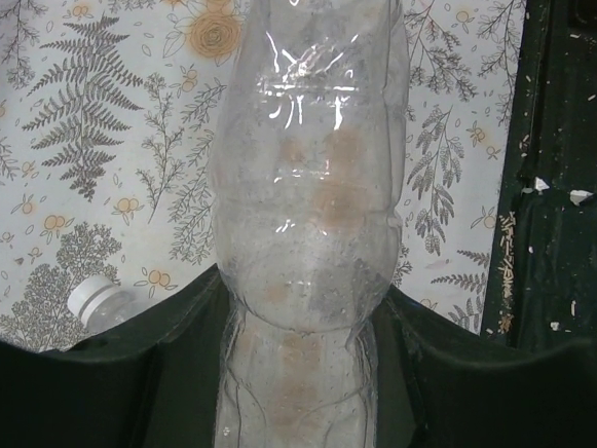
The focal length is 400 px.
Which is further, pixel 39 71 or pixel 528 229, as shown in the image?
pixel 39 71

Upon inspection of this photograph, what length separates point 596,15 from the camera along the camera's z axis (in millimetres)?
296

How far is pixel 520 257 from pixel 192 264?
23.2 cm

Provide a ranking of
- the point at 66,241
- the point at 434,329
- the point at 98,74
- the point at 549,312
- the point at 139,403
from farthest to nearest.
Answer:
the point at 98,74 > the point at 66,241 > the point at 549,312 > the point at 434,329 > the point at 139,403

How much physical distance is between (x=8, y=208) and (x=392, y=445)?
343 mm

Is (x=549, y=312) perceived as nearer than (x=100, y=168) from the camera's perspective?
Yes

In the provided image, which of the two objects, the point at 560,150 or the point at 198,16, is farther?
the point at 198,16

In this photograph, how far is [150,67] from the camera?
322mm

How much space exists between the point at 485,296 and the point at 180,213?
22.4 centimetres

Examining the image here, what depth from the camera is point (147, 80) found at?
1.050ft

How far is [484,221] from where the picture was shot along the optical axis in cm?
27.9

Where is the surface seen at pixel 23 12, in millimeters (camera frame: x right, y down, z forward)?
(-237, -181, 341)

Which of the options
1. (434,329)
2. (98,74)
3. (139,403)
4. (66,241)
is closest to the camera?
(139,403)

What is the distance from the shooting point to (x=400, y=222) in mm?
280

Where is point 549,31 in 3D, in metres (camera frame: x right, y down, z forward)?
(0.190, -0.146, 0.301)

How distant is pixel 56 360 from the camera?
1.63 inches

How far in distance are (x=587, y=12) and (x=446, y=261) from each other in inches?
8.57

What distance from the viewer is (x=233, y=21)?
32.1cm

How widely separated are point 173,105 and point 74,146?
85mm

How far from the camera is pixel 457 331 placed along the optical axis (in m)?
0.085

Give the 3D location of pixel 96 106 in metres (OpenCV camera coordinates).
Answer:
(-0.162, -0.094, 0.321)

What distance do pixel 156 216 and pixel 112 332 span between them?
23.0cm

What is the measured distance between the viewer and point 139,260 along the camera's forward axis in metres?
0.297
